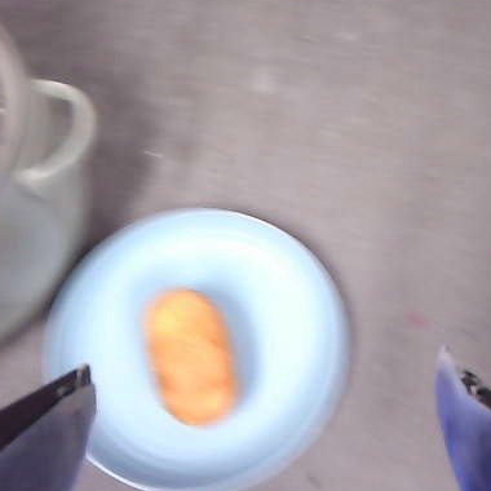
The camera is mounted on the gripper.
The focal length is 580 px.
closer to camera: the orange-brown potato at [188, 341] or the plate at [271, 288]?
The orange-brown potato is the nearer one.
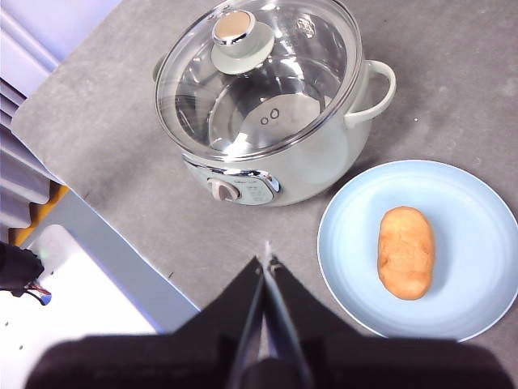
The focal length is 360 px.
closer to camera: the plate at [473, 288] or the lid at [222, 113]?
The plate is the nearer one.
